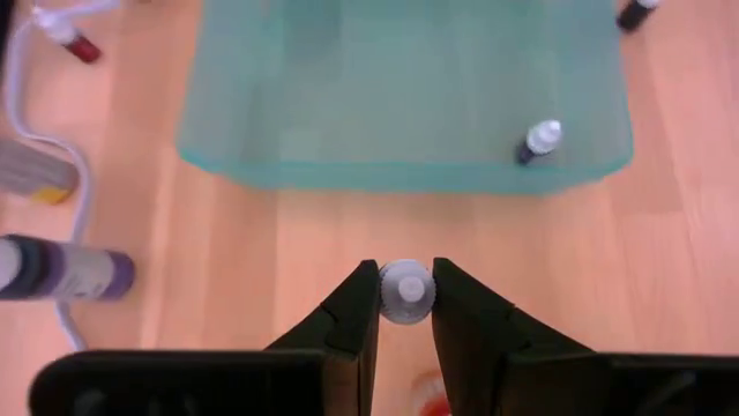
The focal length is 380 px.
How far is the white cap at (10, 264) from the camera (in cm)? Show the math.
True size ≈ 2.1 cm
Endpoints: (10, 240), (10, 282)
Apparent size = 282 − 240 = 42 px
Distance from the camera = focal length × true size / apparent size = 380 × 2.1 / 42 = 19.0 cm
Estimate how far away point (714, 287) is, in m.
0.243
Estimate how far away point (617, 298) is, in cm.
24.4
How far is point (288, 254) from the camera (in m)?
0.262
